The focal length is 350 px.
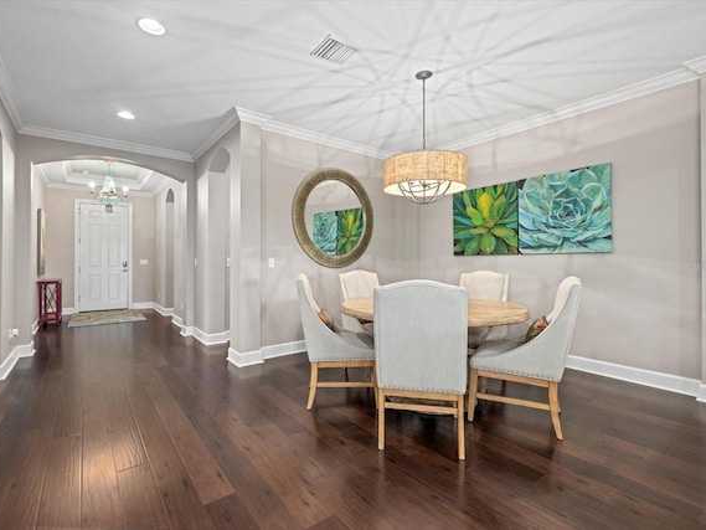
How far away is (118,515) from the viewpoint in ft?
4.77

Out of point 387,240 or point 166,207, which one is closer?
point 387,240

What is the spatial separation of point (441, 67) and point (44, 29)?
2.81 meters

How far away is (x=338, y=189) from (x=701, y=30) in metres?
3.36

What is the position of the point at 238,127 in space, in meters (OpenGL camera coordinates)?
(-1.22, 1.46, -3.62)

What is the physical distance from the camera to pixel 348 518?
1484 mm

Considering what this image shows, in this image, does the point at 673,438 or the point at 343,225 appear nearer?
the point at 673,438

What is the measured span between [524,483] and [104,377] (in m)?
3.44

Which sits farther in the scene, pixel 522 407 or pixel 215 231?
pixel 215 231

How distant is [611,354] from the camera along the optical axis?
3333 millimetres

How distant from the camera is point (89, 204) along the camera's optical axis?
6.89m

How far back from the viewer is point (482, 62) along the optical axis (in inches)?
108

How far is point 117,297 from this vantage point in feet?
23.4

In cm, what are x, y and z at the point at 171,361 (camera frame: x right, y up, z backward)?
(-197, -105, -368)

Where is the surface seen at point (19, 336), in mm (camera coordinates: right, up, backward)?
(-3746, -806, -3730)

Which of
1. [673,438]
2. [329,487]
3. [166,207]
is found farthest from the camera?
[166,207]

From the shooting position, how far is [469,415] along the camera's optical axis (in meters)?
2.42

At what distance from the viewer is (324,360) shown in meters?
2.57

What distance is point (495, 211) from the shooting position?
13.6ft

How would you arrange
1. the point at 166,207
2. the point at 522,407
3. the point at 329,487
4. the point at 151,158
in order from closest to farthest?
the point at 329,487 → the point at 522,407 → the point at 151,158 → the point at 166,207

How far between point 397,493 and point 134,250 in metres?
7.71

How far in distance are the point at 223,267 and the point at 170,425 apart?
9.23 ft

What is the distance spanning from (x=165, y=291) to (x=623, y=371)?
701cm
